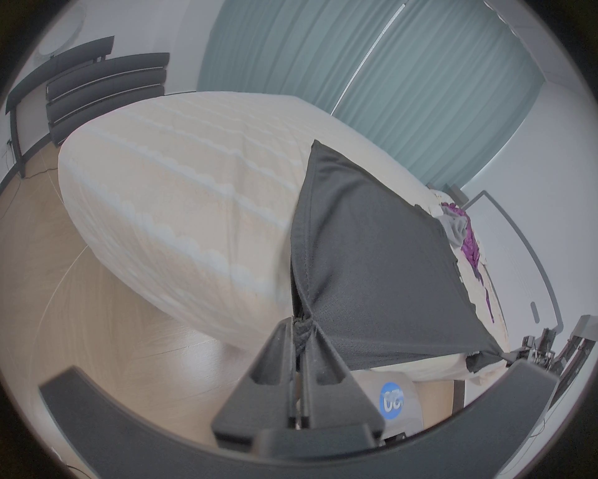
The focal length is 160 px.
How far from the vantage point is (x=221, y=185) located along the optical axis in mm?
171

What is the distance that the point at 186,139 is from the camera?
191 millimetres

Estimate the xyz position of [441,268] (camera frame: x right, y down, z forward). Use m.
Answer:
(0.360, 0.073, 0.323)

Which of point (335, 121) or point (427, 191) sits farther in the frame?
point (427, 191)

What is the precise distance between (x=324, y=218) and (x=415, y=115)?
178.4cm

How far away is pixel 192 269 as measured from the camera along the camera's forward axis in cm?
12.9

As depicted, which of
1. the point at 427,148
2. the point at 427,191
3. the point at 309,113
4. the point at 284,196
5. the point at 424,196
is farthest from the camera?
the point at 427,148

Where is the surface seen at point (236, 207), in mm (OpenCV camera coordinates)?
(-66, -34, 165)

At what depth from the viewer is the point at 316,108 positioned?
0.946 m

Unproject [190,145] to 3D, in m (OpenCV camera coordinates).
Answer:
(-0.157, -0.135, 0.186)

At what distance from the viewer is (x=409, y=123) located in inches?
45.14

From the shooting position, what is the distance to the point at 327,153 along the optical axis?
35.4cm

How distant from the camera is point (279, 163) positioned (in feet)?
0.828

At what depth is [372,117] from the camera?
123.0 centimetres

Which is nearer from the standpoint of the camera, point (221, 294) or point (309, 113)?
point (221, 294)

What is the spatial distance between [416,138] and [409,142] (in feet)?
0.284

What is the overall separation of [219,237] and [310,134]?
45.1 cm

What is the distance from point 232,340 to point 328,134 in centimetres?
68.7

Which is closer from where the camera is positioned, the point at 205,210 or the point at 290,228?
the point at 205,210

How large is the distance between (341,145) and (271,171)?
0.416 meters

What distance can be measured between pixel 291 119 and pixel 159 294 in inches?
23.54

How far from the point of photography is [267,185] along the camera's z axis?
8.17 inches

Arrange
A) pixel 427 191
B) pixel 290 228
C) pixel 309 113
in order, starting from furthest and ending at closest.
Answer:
pixel 427 191, pixel 309 113, pixel 290 228
